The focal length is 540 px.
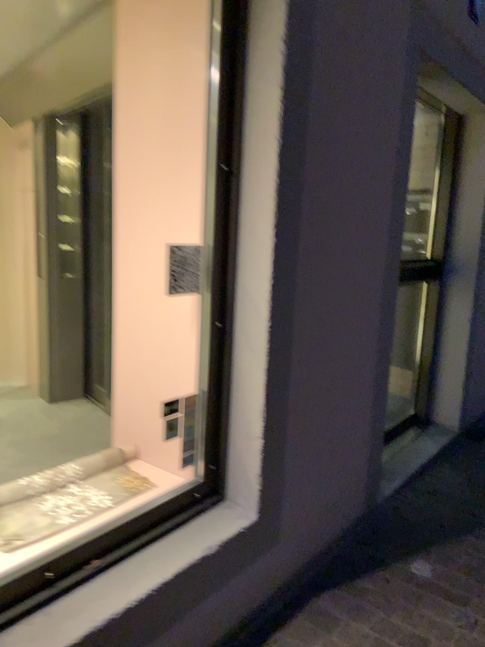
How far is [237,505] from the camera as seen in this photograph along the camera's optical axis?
5.85ft

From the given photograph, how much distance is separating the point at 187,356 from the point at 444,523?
5.01ft

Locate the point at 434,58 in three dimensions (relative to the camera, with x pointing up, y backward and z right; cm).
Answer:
(115, -239, 86)

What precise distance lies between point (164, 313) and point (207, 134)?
0.60 m

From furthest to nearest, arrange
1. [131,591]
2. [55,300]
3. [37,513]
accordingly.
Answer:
[55,300] → [37,513] → [131,591]

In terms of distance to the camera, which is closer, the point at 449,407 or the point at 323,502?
the point at 323,502

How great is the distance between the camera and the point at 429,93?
10.2ft

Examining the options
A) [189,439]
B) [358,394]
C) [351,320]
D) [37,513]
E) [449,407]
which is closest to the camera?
[37,513]

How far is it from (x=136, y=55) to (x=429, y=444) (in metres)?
2.76

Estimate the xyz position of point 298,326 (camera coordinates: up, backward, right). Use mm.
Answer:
(-32, -1773, 186)

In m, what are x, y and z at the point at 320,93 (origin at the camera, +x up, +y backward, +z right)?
(0.69, -1.68, 0.25)

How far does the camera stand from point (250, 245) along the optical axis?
1.65 metres

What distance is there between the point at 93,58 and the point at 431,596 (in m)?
4.21

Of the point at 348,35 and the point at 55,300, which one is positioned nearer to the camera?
the point at 348,35

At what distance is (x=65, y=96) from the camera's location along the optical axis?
422 cm

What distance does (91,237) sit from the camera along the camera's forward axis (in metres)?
4.37

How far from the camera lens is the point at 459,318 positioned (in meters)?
3.54

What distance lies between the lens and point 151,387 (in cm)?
189

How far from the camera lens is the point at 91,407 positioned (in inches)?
156

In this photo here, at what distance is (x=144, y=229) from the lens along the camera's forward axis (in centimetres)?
184

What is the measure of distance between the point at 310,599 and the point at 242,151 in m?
1.54

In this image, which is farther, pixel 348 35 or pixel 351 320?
pixel 351 320

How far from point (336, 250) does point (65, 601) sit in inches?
52.3
